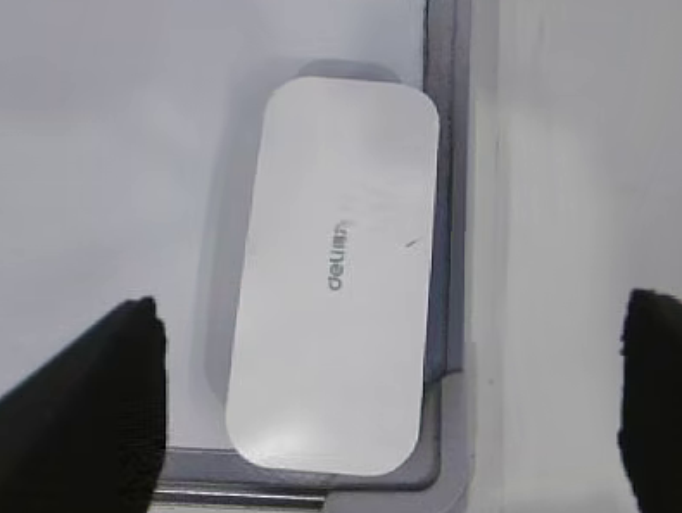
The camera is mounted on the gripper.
In this picture, how far from the camera is the eraser @ <332, 273>? Use a full sentence. The range from the camera to the eraser @ <332, 273> is 27.9 cm.
Is the spot at <104, 443> at a shallower depth than the spot at <202, 187>? Answer yes or no. yes
What is the depth value of the spot at <290, 178>? Use a full sentence. The spot at <290, 178> sits 28.9 cm from the camera.
Along the viewing direction, how far away is the spot at <123, 194>? Use a full sentence. The camera is separated from the spot at <123, 194> by 32.3 cm.
Is the gap between the camera and the spot at <677, 467> smaller than 20 cm? Answer yes or no. yes
Depth to the spot at <218, 235>, please. Use a full sentence. The camera is separated from the spot at <218, 235> by 31.8 cm.
What is the direct line distance between the spot at <677, 467> and the spot at <202, 187>? Use a full sentence. Measured point to point, the spot at <677, 467> and the spot at <202, 187> are 24.4 cm apart.
